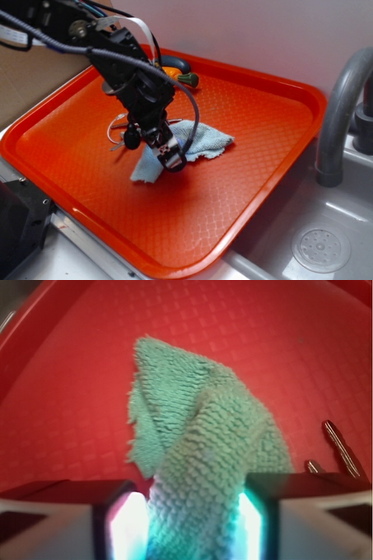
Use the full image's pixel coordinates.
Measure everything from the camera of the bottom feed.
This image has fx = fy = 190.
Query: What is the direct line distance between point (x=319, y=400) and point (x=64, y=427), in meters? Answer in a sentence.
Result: Taking depth into account, point (x=319, y=400) and point (x=64, y=427) are 0.127 m apart.
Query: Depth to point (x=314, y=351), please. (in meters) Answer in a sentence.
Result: From the viewpoint of this photo, point (x=314, y=351) is 0.095 m away.
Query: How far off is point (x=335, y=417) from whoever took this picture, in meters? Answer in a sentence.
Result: From where the picture was taken, point (x=335, y=417) is about 0.086 m away.
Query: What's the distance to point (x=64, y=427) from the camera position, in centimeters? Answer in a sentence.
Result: From the viewpoint of this photo, point (x=64, y=427) is 9.7 cm away.
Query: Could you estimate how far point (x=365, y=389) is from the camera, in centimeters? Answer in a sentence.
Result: The distance from the camera to point (x=365, y=389) is 8.8 cm.
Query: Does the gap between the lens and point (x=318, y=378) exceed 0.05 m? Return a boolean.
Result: true
